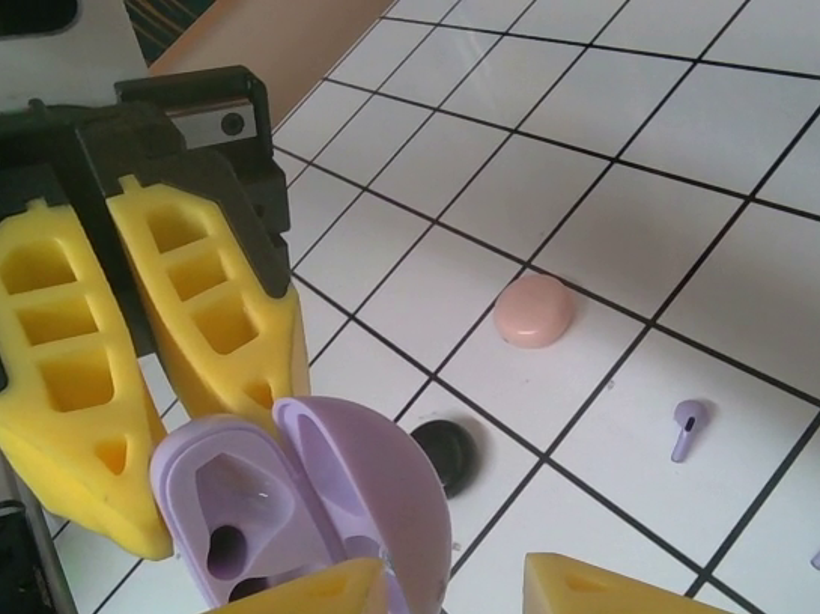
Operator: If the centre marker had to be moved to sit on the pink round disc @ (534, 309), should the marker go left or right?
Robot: right
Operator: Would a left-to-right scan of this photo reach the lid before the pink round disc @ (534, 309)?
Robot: yes
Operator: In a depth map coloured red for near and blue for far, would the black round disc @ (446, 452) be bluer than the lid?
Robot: yes
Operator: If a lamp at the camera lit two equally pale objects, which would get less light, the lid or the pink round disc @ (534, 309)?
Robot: the pink round disc
